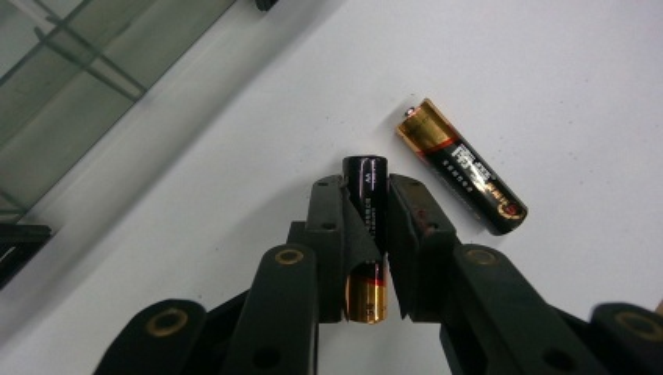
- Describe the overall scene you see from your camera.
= My dark gripper jaws reach in from the bottom of the view over a pale, smooth surface, with a cylindrical battery between them. Another battery lies at an angle to the upper right. A greenish, glassy-looking area with dark lines fills the upper left corner.
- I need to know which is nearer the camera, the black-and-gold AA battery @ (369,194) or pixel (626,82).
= black-and-gold AA battery @ (369,194)
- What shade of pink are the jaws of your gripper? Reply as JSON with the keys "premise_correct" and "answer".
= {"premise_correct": false, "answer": "The gripper jaws are not pink; they are black."}
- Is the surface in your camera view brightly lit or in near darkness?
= Fairly brightly lit
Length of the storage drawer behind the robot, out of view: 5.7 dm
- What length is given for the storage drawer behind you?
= 5.7 dm
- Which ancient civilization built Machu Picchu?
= The Inca
